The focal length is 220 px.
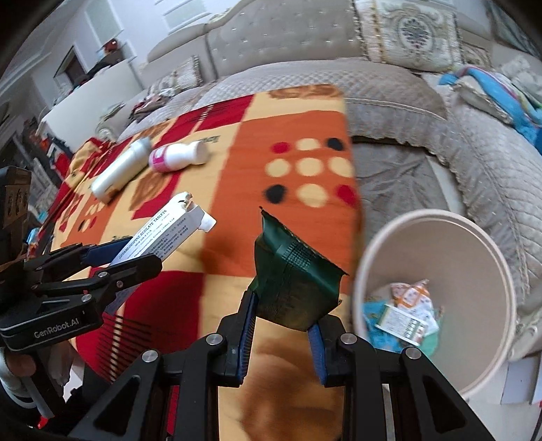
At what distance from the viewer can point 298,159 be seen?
276 mm

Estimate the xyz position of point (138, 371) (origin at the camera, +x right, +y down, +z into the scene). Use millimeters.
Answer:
(-45, 48, 48)

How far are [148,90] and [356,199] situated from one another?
230.4cm

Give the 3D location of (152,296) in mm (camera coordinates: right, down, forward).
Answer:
(-135, 82, 206)

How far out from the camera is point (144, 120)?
1227mm

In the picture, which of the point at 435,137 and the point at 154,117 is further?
the point at 154,117

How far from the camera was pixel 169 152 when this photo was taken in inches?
12.71

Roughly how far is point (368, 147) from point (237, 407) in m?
1.153

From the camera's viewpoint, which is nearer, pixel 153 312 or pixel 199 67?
pixel 153 312

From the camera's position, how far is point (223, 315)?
0.563ft

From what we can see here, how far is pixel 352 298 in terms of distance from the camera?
214mm

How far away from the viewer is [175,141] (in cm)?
45.7

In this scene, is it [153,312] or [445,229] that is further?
[445,229]

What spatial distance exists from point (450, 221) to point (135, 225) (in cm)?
48.5

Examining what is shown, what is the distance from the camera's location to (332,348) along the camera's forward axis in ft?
0.229

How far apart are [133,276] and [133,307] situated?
5.22 inches

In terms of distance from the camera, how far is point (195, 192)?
0.971ft
